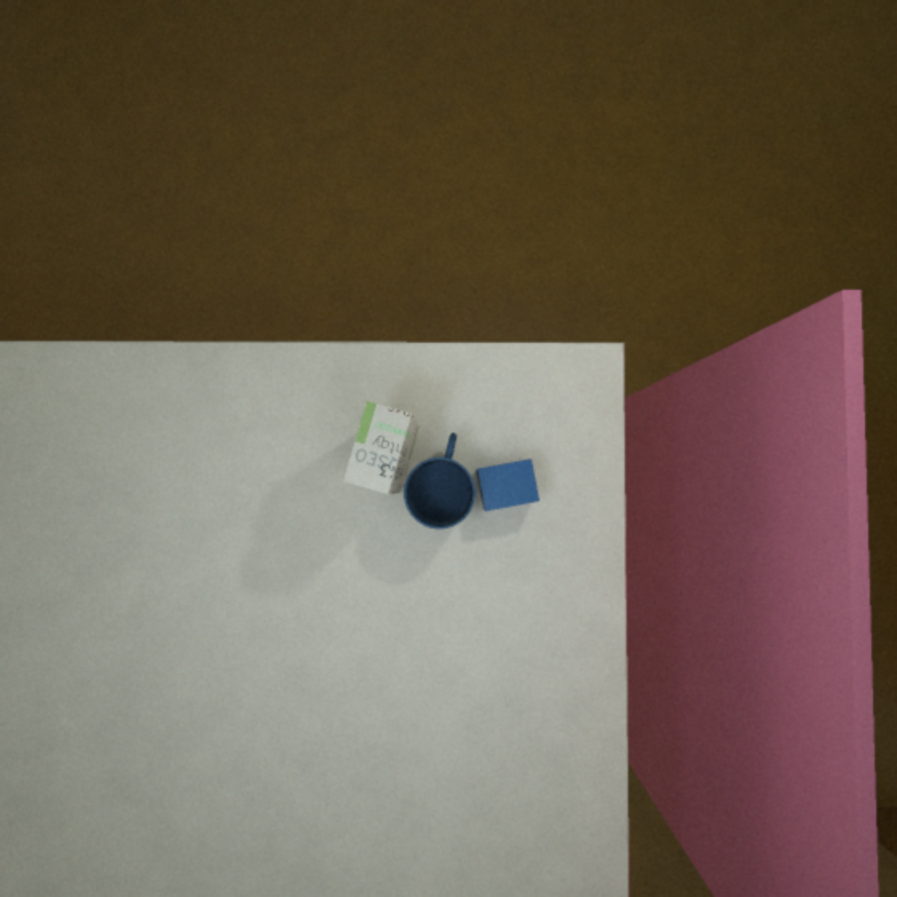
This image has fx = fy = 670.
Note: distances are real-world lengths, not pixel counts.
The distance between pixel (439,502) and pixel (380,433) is 0.214m.
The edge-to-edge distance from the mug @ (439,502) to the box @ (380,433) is 0.010m.
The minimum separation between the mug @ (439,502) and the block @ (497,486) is 0.010m.
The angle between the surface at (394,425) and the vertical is 90 deg.
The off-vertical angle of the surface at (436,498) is 90 deg.
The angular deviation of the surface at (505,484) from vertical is 90 deg.
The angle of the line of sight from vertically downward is 3 deg.
